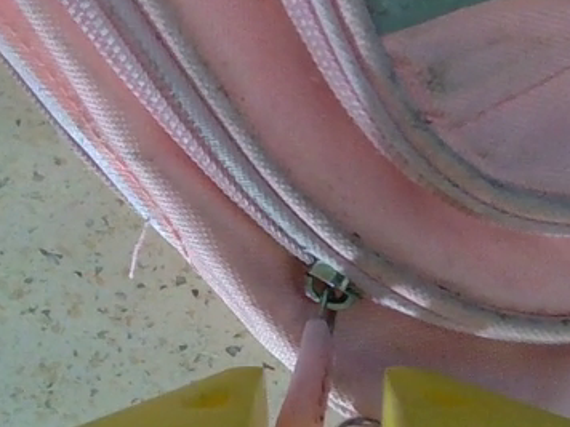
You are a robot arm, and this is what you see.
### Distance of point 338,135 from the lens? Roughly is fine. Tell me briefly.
Roughly 96 millimeters.

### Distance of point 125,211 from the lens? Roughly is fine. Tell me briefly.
Roughly 184 millimeters.

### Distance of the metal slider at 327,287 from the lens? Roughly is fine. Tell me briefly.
Roughly 108 millimeters.

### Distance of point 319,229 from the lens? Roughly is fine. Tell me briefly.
Roughly 100 millimeters.

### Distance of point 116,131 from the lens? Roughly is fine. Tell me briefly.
Roughly 92 millimeters.

